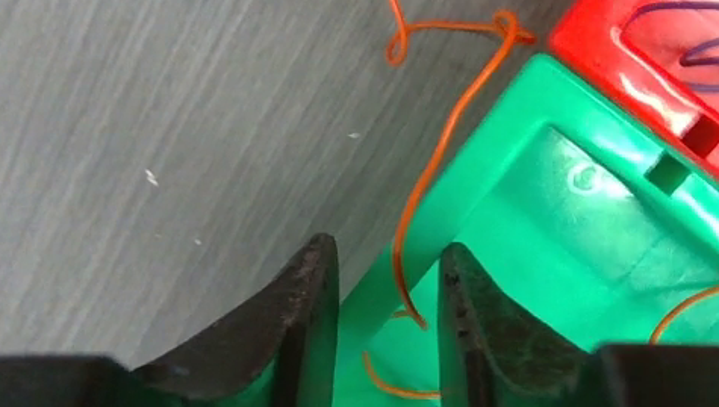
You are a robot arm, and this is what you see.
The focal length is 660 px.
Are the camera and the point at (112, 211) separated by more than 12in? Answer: nope
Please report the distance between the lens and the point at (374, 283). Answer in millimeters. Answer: About 142mm.
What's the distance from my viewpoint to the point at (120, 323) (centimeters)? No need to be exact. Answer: It's roughly 25cm from the lens.
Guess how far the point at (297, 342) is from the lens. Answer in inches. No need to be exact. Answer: It's about 4in away.
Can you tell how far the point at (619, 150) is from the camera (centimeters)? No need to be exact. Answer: 13cm.
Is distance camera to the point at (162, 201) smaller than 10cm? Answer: nope
